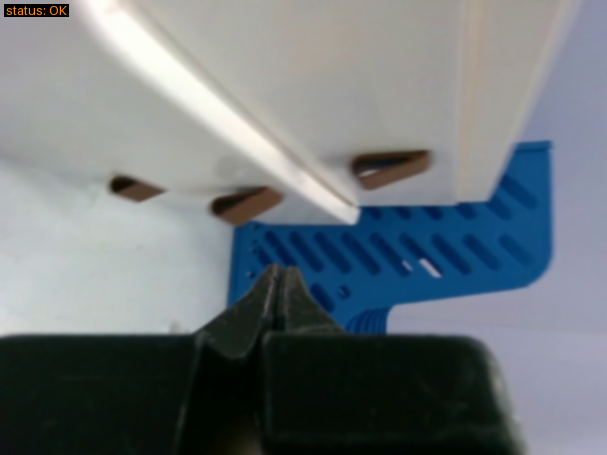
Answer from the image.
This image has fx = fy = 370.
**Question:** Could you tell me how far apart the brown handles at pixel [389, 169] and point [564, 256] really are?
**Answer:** About 0.671 m.

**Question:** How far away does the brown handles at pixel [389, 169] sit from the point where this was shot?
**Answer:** About 0.164 m.

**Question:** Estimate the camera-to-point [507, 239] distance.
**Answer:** About 0.320 m.

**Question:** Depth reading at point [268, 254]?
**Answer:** About 0.398 m.

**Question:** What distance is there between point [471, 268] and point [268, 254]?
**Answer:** About 0.199 m.

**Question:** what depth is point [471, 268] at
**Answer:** About 0.328 m.

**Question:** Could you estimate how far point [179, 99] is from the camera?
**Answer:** About 0.115 m.

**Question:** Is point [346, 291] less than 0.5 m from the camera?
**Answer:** Yes.

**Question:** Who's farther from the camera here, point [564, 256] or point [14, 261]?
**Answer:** Point [564, 256].

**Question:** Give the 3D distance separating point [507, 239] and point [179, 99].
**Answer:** About 0.304 m.

